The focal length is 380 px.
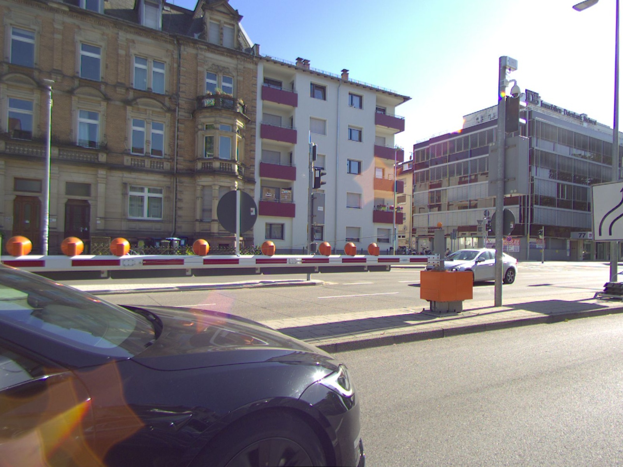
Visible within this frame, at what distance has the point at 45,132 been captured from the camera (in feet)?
72.5

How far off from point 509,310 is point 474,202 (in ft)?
153

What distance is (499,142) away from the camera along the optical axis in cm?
855

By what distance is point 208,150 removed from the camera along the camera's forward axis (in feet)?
86.3

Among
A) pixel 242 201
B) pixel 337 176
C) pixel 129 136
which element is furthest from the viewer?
pixel 337 176

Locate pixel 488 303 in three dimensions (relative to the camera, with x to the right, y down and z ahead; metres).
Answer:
(3.74, 1.42, 8.05)

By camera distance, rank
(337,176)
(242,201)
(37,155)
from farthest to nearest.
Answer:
(337,176), (242,201), (37,155)

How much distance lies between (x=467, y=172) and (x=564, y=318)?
155ft

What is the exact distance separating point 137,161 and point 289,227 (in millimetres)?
11437

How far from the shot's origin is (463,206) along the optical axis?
51096 mm

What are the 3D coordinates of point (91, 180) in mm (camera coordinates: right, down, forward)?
(-13228, -3053, 23199)

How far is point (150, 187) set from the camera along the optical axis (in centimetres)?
2544

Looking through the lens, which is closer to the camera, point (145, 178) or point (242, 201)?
point (145, 178)

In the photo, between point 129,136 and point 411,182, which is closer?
point 129,136

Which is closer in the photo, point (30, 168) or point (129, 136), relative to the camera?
point (30, 168)

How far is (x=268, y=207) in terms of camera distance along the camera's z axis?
1124 inches

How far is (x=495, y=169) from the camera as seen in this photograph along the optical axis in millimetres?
8531

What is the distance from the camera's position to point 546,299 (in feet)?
29.3

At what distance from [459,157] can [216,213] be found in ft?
126

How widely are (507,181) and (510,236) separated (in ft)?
139

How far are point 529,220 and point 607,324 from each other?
140 ft

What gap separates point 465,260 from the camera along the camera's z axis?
15.4 metres

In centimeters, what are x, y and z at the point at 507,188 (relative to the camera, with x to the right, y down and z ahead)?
(433, -95, 845)
